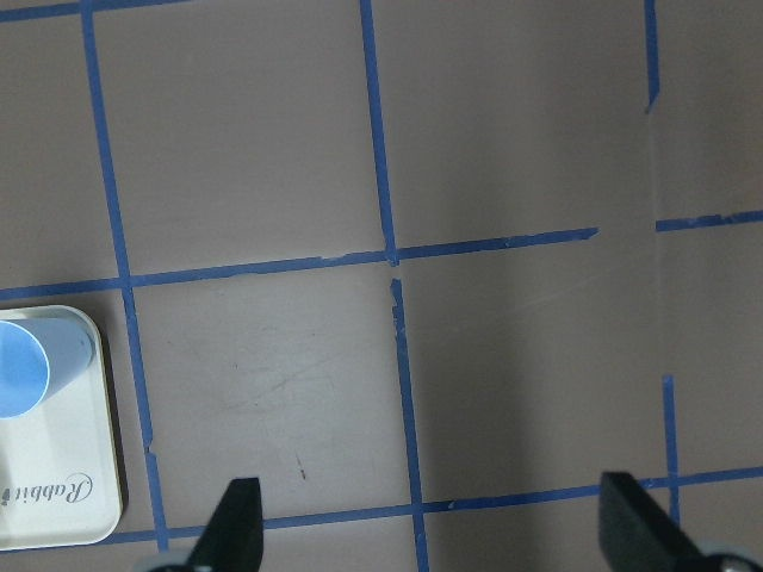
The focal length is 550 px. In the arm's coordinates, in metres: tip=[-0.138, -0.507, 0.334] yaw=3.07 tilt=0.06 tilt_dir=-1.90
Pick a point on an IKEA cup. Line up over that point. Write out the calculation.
IKEA cup: pixel (45, 352)
Where the gripper would land: (396, 331)
Offset right in the image ≈ -0.269 m
Offset up in the image ≈ 0.001 m
Image right, in the arm's axes = (cos(yaw), sin(yaw)) = (cos(3.07), sin(3.07)) = (-0.997, 0.072)
Image up, in the arm's axes = (-sin(yaw), cos(yaw)) = (-0.072, -0.997)
Move = offset right × image right + offset up × image up = -0.269 × (-0.997, 0.072) + 0.001 × (-0.072, -0.997) = (0.268, -0.020) m
Goal = tip + move = (-0.138, -0.507) + (0.268, -0.020) = (0.130, -0.527) m
Distance to move = √(0.268² + (-0.020)²) = 0.269 m
Already lined up (within 0.02 m)? 0.269 ≥ 0.02, so no
